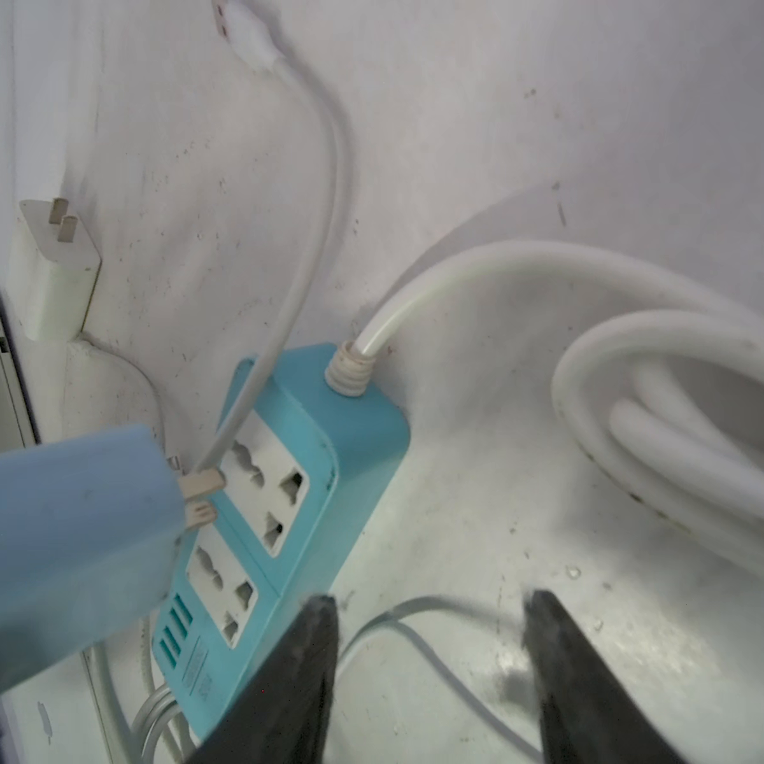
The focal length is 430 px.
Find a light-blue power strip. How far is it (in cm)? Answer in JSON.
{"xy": [343, 436], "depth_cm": 11.7}
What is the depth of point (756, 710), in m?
0.09
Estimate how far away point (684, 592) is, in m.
0.10
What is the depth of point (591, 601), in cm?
11.0
